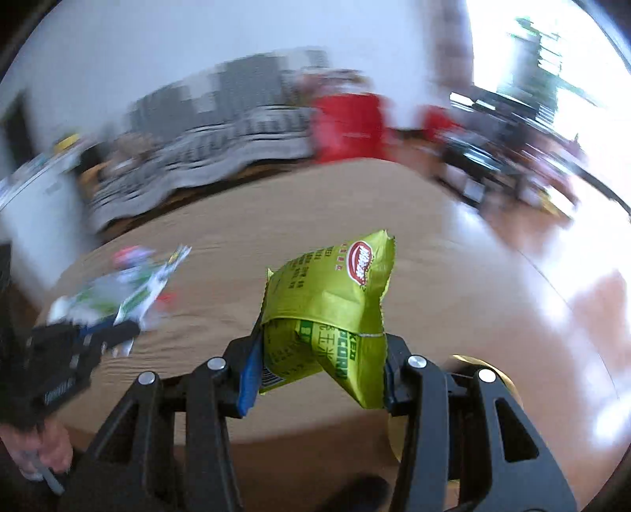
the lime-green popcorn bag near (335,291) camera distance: 95 mm.
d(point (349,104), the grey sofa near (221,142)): 622 mm.
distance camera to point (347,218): 414 mm.
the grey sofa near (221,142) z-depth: 997 mm.
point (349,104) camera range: 935 mm.
